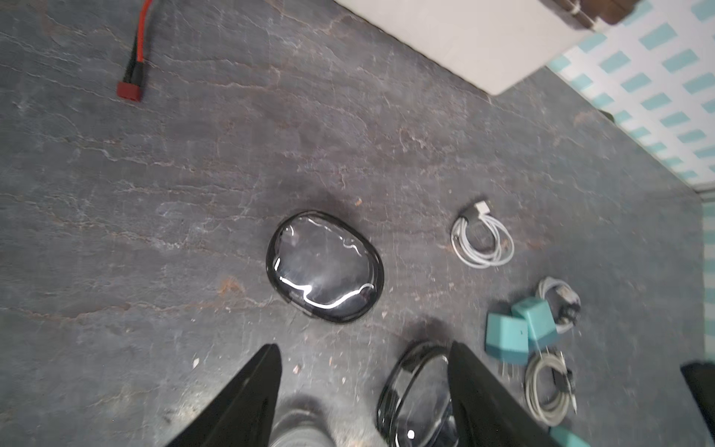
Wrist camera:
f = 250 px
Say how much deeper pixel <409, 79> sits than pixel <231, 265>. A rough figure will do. Roughly 9 cm farther from the camera.
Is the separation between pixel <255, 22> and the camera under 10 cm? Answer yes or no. no
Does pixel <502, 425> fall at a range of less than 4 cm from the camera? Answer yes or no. no
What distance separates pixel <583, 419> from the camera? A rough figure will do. Depth: 34 cm.
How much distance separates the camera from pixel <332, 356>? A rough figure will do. Its depth is about 24 cm.
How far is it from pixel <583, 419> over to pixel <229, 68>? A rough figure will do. The distance is about 58 cm.
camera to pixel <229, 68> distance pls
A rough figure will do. 24 cm.
